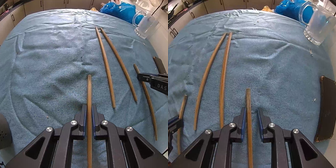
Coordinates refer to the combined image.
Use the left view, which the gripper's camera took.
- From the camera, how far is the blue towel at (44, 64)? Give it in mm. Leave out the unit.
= 142
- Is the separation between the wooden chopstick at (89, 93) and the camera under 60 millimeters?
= no
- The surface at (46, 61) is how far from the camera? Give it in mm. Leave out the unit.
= 145
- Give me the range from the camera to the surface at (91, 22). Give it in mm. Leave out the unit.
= 227
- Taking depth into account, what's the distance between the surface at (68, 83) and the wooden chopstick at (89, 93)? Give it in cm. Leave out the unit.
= 4.1
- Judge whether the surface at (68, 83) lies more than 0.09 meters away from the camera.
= yes
